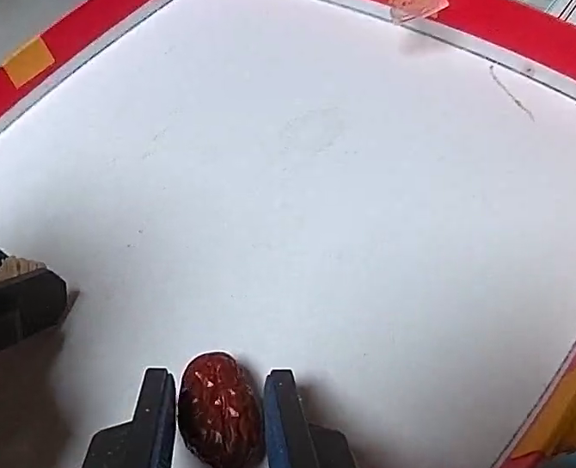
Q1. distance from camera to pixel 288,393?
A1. 10.9 cm

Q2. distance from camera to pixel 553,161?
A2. 16.5 cm

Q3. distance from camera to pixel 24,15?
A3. 222.8 cm

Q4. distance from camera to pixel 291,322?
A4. 14.7 cm

